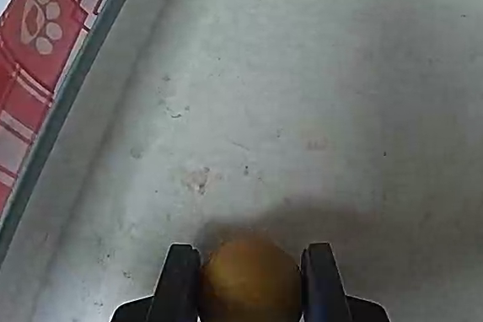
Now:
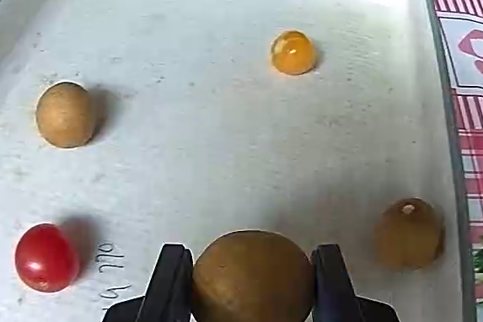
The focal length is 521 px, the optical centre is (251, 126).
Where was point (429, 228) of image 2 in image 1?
out of view
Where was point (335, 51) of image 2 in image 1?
out of view
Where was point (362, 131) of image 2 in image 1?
out of view
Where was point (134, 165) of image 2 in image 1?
out of view
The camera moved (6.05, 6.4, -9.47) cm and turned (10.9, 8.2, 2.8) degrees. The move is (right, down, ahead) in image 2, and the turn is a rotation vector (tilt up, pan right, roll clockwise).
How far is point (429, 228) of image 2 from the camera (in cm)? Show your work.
In image 1: out of view, so can't triangulate
Depth ≈ 18.0 cm
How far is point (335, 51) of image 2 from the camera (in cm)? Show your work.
In image 1: out of view, so can't triangulate
Depth ≈ 26.7 cm
